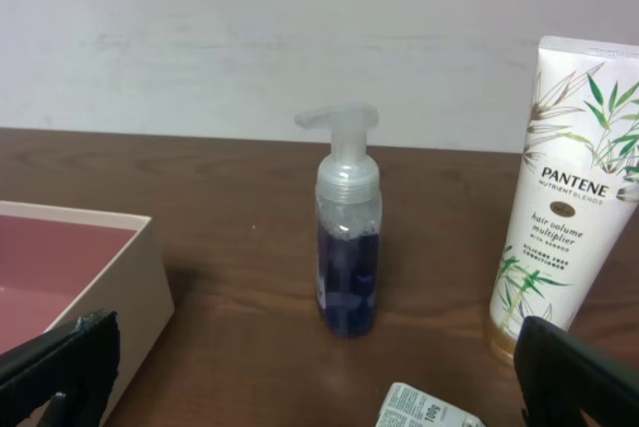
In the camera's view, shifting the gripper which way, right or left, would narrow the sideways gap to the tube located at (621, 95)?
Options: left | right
right
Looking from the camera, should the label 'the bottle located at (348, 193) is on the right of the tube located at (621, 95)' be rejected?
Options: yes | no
yes
